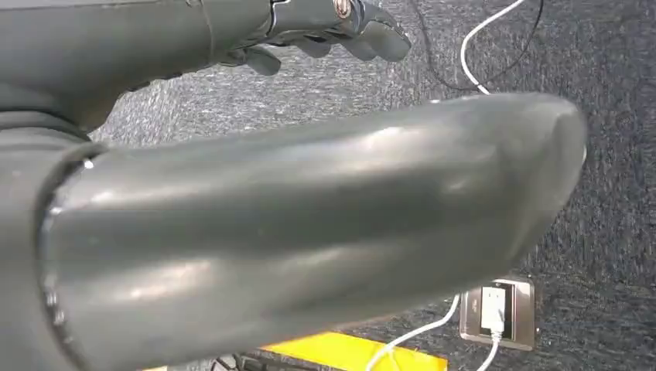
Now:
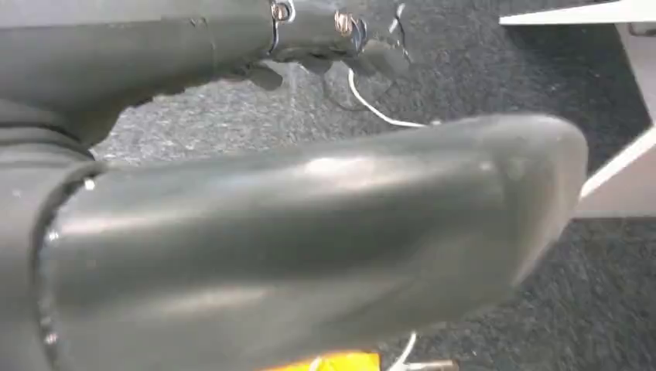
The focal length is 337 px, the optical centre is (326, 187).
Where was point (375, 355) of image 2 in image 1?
[443, 360]
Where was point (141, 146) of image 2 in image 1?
[234, 106]
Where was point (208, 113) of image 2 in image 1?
[301, 78]
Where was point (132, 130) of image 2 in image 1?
[227, 89]
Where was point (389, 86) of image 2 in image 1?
[509, 63]
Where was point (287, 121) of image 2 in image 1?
[382, 94]
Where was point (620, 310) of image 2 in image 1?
out of view
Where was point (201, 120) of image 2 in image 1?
[294, 84]
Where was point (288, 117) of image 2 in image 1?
[385, 90]
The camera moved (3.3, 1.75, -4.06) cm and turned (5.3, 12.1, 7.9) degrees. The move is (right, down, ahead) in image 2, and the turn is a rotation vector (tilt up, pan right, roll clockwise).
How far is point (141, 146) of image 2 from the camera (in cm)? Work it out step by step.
Same point in image 1: (234, 106)
Lens distortion: small
Without the rotation = (234, 106) rotated by (-5.3, -12.1, -7.9) degrees = (145, 152)
Shift in y = 152 - 146 = 6 px, too small to triangulate
Depth: about 72.2 cm
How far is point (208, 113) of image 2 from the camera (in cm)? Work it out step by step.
Same point in image 1: (301, 78)
Lens distortion: small
Without the rotation = (301, 78) rotated by (-5.3, -12.1, -7.9) degrees = (216, 117)
Shift in x = 216 - 208 = 8 px, too small to triangulate
Depth: about 75.5 cm
